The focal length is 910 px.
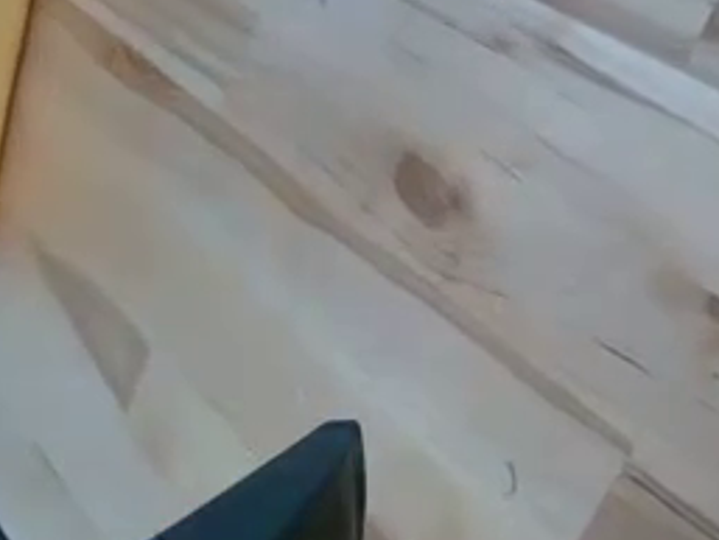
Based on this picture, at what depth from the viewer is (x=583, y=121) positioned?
24.8 cm

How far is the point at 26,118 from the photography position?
1.498 ft

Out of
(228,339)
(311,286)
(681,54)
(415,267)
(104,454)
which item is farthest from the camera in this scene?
(104,454)

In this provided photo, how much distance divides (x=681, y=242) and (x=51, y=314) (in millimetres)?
300

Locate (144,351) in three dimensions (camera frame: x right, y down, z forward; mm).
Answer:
(-85, 33, 378)

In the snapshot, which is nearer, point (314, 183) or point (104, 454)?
point (314, 183)

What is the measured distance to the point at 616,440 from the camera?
0.232 meters

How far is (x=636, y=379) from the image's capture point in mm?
230

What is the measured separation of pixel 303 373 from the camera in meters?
0.315

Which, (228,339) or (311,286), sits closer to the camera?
(311,286)

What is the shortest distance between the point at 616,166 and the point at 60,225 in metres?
0.278

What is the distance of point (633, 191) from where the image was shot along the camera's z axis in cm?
23.5

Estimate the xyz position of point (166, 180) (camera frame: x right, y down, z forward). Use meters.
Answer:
(-0.075, -0.035, 0.377)

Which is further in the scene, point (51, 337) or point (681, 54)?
point (51, 337)

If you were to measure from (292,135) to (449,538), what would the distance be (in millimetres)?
149

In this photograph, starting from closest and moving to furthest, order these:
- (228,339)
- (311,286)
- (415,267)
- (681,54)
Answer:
(681,54) < (415,267) < (311,286) < (228,339)

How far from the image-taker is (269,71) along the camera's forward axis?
13.34 inches

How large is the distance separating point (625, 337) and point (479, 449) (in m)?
0.057

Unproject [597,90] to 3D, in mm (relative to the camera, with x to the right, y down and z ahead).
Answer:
(66, -49, 245)

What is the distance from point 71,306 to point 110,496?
86 millimetres

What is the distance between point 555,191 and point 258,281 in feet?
0.412

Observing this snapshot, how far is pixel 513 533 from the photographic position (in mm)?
252

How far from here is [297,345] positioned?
1.045ft
